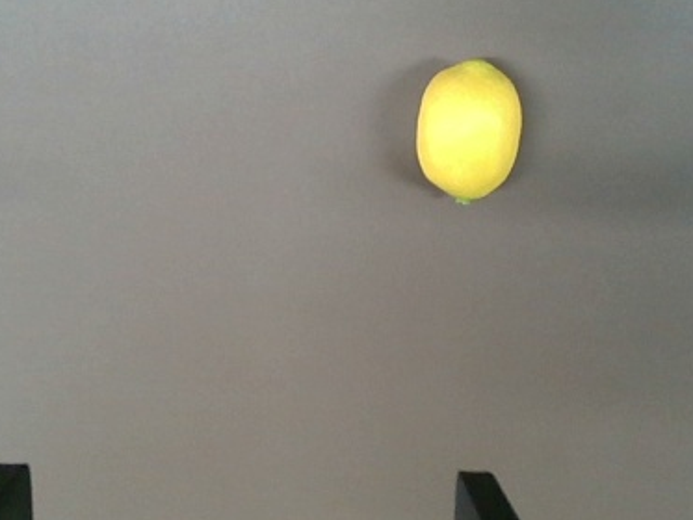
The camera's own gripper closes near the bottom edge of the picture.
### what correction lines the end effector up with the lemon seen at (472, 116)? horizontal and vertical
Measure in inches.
Relative to where the gripper currently aims, the lemon seen at (472, 116) lies 4.6 in to the right and 4.3 in up.

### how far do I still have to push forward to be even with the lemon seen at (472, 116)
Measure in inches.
Projected onto the approach axis, the distance from the fingertips to the lemon seen at (472, 116) comes to 10.5 in.

